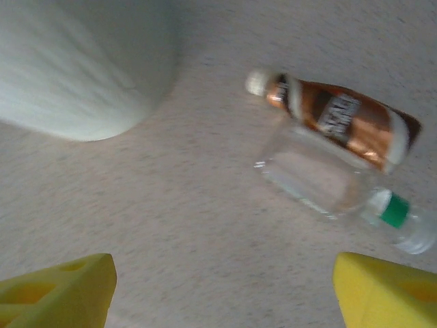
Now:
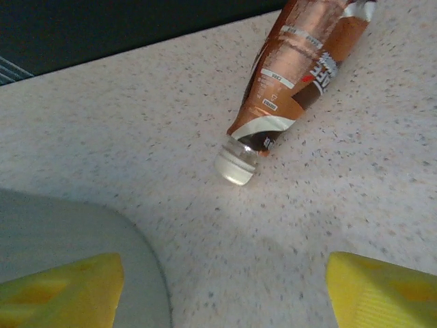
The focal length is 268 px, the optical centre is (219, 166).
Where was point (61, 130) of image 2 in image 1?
out of view
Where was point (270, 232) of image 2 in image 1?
[261, 29]
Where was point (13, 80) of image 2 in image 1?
out of view
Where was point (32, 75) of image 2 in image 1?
out of view
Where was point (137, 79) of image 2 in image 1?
out of view
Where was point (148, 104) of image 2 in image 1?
out of view
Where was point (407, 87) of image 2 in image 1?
out of view
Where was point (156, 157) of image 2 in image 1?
out of view
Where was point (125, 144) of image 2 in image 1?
out of view
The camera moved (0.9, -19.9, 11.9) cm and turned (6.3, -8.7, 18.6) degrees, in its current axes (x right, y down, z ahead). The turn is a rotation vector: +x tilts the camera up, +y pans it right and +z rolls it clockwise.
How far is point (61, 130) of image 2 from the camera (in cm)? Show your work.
Match in image 1: out of view, so can't triangulate
Depth by eye ≈ 31.7 cm
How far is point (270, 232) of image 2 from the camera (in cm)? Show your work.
Match in image 1: (261, 29)
Lens distortion: small
Corrected for the turn = (261, 29) rotated by (-6.3, 8.7, -18.6) degrees = (259, 49)
Shift in y = 49 - 232 = -183 px
Pixels from centre = 49 - 166 = -117 px
Depth = (focal length × move down - pixels from centre × move ahead) / shift = (268 × (-19.9) - (-117) × 11.9) / (-183) = (-5333.2 - (-1392.3)) / (-183) = -3940.9 / (-183) = 21.5 cm
